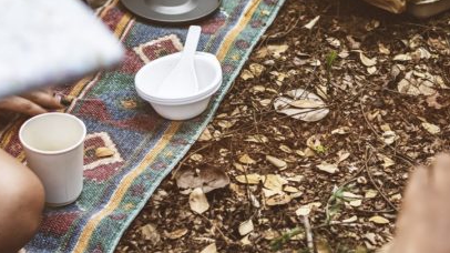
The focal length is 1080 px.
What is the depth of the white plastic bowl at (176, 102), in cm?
304.3
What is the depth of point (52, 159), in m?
2.699
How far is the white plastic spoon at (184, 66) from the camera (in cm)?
309.0
